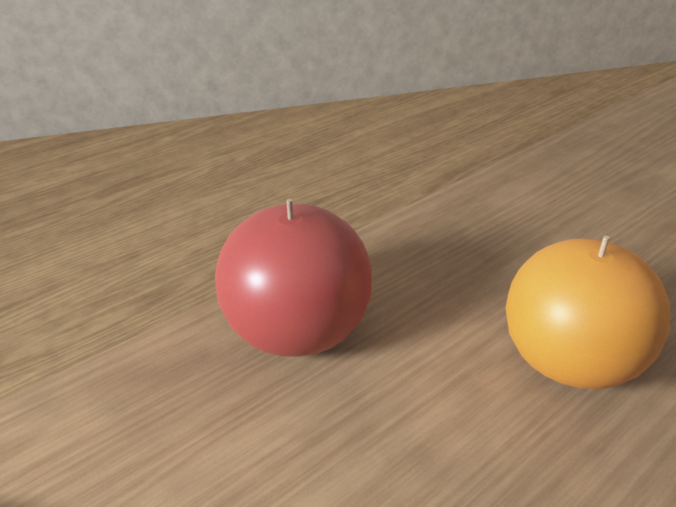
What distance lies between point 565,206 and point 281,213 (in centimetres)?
24.0

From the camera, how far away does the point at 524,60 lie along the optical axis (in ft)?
9.669

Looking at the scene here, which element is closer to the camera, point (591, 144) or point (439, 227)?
point (439, 227)

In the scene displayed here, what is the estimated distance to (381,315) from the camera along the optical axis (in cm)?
34.9

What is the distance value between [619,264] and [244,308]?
0.170 metres

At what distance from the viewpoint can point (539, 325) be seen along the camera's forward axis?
0.276 m

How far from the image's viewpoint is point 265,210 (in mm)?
307

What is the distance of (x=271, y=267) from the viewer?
0.914 ft

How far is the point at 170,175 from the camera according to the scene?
2228 mm

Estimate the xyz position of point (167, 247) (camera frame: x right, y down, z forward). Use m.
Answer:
(-0.516, -0.018, 1.854)

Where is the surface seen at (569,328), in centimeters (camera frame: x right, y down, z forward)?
(10.1, 3.3, 26.7)

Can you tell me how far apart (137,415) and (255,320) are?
7.4 cm

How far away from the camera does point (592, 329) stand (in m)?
0.263

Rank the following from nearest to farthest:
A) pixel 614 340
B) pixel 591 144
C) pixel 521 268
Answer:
pixel 614 340
pixel 521 268
pixel 591 144

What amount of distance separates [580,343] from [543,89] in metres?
2.870

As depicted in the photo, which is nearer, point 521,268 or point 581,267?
point 581,267

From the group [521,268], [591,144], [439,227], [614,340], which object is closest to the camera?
[614,340]

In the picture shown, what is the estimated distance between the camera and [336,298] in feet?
0.931

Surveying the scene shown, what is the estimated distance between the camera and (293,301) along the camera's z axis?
10.92 inches

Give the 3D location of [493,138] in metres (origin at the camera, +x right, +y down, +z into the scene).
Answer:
(0.624, -0.461, 2.455)

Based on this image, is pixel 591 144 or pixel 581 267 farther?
pixel 591 144

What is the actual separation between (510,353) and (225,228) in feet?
5.509

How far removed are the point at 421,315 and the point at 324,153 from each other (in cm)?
205.6
